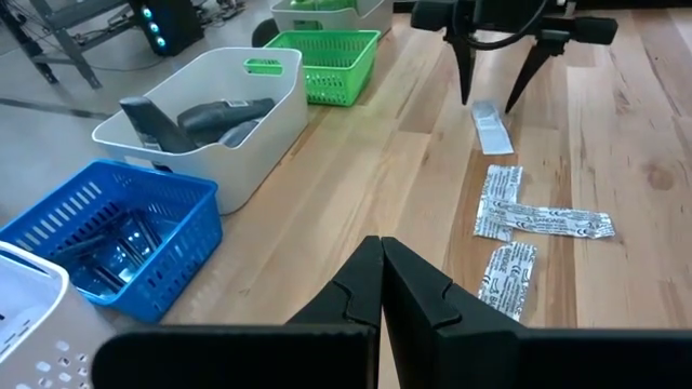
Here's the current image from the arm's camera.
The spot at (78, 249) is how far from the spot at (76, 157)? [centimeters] about 240.4 cm
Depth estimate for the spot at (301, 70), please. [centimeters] about 38.5 cm
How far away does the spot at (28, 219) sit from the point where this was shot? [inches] about 11.2 in
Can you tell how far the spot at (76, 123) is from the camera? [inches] about 99.1 in
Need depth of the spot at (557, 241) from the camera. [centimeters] about 26.2 cm
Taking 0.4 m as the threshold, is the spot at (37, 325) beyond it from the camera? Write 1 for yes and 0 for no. 0
